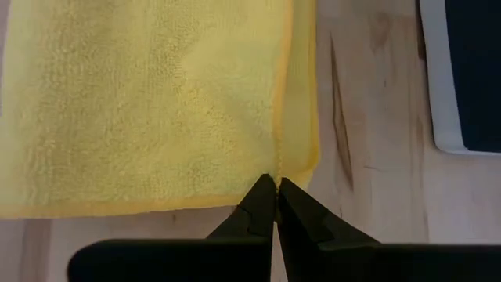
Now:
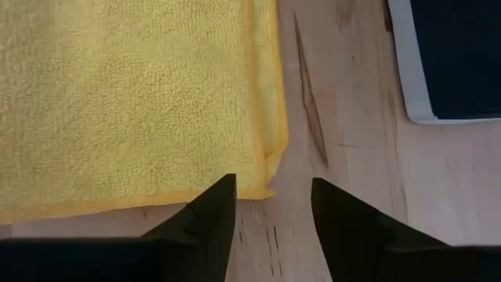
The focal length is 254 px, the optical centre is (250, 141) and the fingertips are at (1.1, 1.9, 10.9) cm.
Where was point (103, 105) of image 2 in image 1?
[148, 109]
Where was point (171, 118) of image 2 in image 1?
[209, 121]
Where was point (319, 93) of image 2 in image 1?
[349, 114]
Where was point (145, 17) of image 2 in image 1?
[191, 31]
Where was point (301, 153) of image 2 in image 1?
[329, 173]
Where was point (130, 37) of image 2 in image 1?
[177, 51]
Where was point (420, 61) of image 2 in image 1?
[453, 91]
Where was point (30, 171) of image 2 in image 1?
[79, 169]
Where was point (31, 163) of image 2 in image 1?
[80, 161]
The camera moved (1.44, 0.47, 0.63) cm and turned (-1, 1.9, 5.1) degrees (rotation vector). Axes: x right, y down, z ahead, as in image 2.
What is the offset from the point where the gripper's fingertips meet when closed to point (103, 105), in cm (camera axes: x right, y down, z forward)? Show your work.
Same point in image 1: (148, 109)
Lens distortion: small
With the camera's turn undone = (148, 109) rotated by (1, -1.9, -5.1) degrees = (135, 114)
Shift in x = 135 − 103 = 32 px
Pixels from centre = 135 − 250 = -115 px
Depth = (focal length × move right − pixels from centre × move ahead) ÷ shift = (254 × 1.44 − (-115) × 0.63) ÷ 32 = (365.76 − (-72.45)) ÷ 32 = 438.21 ÷ 32 = 13.7 cm
Right of the camera = (x − centre x) × depth ÷ focal length = (103 − 250) × 13.7 ÷ 254 = -7.9 cm
Down from the camera = (y − centre y) × depth ÷ focal length = (105 − 141) × 13.7 ÷ 254 = -1.9 cm
From the fingertips = (right, down, depth) − fingertips = (-7.9, -1.9, 13.7) − (1.1, 1.9, 10.9) = (-9.0, -3.8, 2.8) cm
If I closed now, would that point be between the fingertips? no
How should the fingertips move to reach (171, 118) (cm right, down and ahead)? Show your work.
Same point in image 1: (209, 121)
Lens distortion: small
With the camera's turn undone = (209, 121) rotated by (1, -1.9, -5.1) degrees = (198, 121)
Shift in x = 198 − 171 = 27 px
Pixels from centre = 198 − 250 = -52 px
Depth = (focal length × move right − pixels from centre × move ahead) ÷ shift = (254 × 1.44 − (-52) × 0.63) ÷ 27 = (365.76 − (-32.76)) ÷ 27 = 398.52 ÷ 27 = 14.8 cm
Right of the camera = (x − centre x) × depth ÷ focal length = (171 − 250) × 14.8 ÷ 254 = -4.6 cm
Down from the camera = (y − centre y) × depth ÷ focal length = (118 − 141) × 14.8 ÷ 254 = -1.3 cm
From the fingertips = (right, down, depth) − fingertips = (-4.6, -1.3, 14.8) − (1.1, 1.9, 10.9) = (-5.7, -3.2, 3.9) cm
If I closed now, would that point be between the fingertips? no
